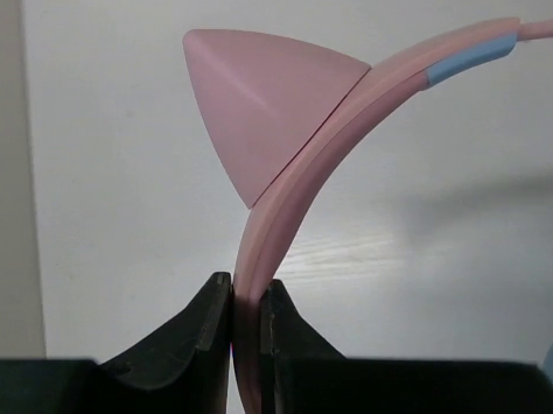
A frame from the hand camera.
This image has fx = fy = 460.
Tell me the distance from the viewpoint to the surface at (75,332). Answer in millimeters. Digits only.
516

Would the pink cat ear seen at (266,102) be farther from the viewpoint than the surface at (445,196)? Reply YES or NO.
NO

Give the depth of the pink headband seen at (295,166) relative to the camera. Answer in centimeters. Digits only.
11.2

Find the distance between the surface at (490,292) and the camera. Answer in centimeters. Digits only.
37.8

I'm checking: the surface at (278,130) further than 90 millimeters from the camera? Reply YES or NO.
YES

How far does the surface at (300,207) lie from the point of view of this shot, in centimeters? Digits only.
11.6

